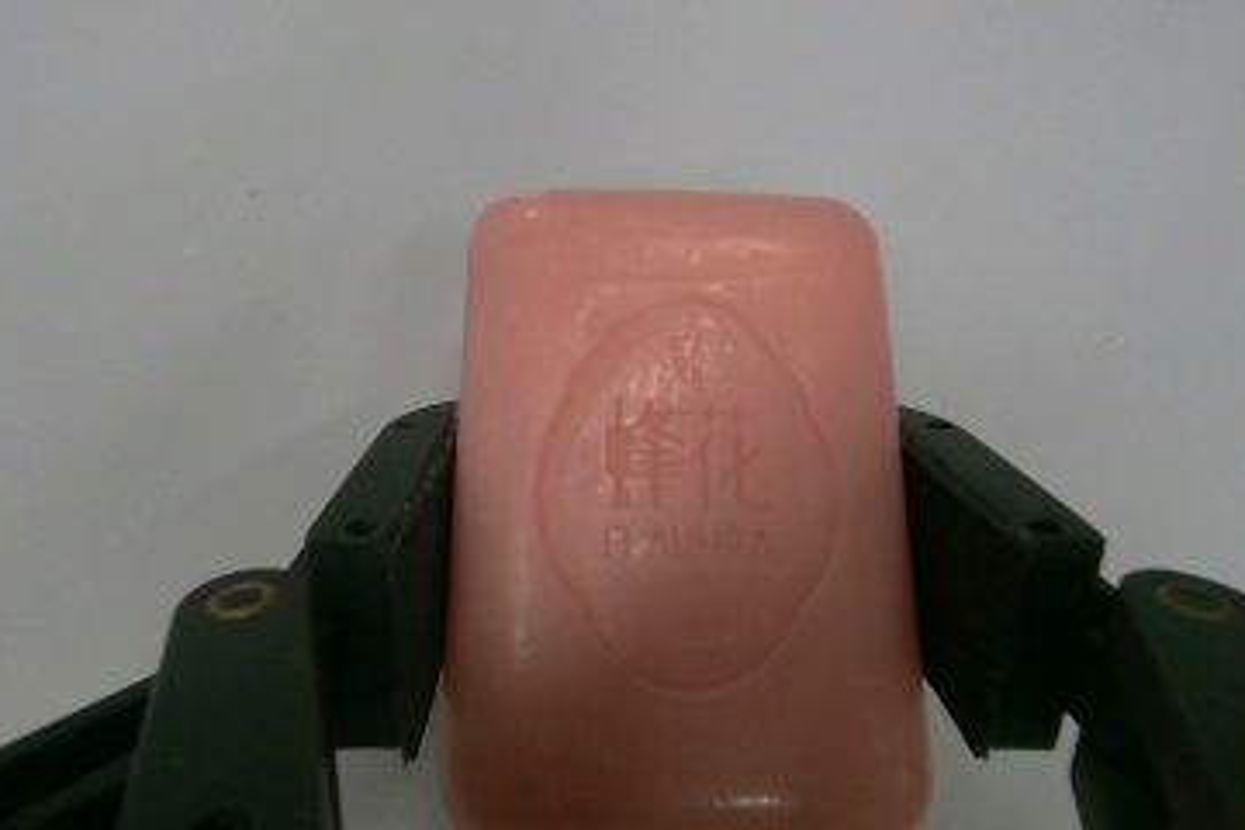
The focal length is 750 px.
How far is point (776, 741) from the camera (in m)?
0.075
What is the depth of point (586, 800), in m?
0.074
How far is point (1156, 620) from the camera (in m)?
0.062
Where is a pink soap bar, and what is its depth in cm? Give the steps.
Location: (683, 658)
Opposite edges: (458, 510), (900, 510)
Size in pixels = 900 − 458 = 442 px
Actual size ≈ 4.8 cm
Depth = focal length × actual size / size in pixels = 750 × 4.8 / 442 = 8.1 cm
